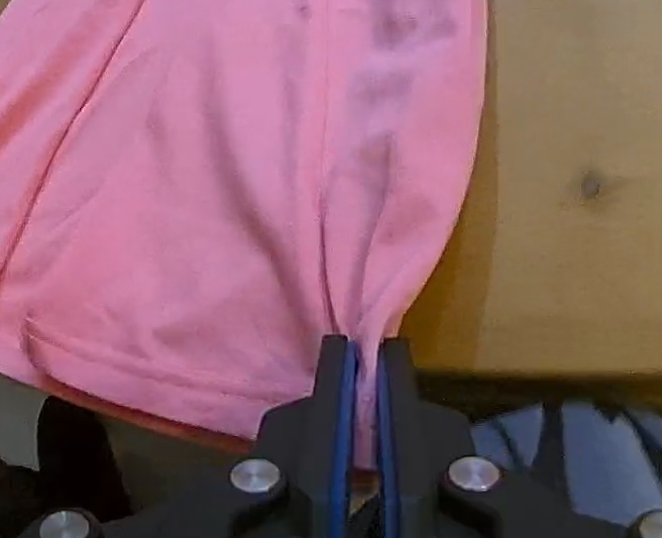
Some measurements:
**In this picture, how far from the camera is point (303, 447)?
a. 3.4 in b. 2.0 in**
a

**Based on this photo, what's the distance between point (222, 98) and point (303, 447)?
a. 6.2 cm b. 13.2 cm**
b

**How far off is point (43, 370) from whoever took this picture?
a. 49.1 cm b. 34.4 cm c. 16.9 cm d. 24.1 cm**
c

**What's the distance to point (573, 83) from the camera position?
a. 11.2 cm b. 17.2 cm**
b

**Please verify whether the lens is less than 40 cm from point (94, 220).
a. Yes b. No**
a

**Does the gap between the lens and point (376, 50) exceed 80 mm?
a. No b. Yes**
b

